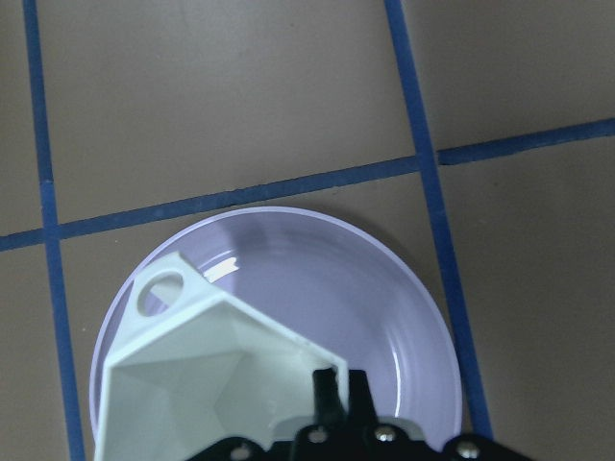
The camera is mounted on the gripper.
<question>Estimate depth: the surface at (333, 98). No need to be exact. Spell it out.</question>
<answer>two hundred seventy-two millimetres</answer>
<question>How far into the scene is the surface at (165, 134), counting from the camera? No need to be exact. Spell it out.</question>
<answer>two hundred eighty-two millimetres</answer>
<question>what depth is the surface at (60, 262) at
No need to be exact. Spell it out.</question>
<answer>two hundred eighty-two millimetres</answer>
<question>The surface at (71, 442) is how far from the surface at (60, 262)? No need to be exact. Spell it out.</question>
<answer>one hundred eleven millimetres</answer>
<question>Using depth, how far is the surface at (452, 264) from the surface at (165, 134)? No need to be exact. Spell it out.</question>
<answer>one hundred ninety-three millimetres</answer>
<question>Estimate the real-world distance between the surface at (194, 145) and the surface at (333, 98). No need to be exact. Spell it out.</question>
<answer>ninety-two millimetres</answer>
